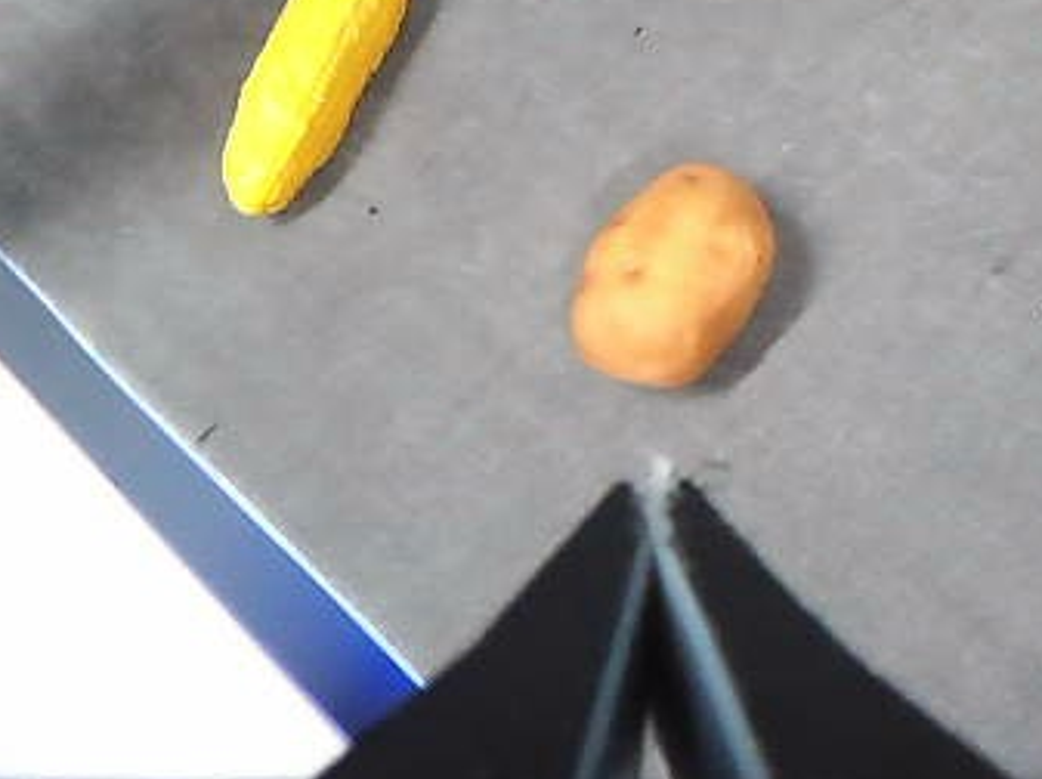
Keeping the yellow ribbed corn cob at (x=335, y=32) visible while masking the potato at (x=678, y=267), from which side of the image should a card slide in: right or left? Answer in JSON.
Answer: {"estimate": "right"}
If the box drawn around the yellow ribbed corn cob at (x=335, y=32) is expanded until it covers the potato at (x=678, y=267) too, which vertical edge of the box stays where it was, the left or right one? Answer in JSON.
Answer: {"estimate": "left"}
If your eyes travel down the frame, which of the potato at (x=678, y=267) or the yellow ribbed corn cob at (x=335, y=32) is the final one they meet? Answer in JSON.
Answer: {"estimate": "the potato"}
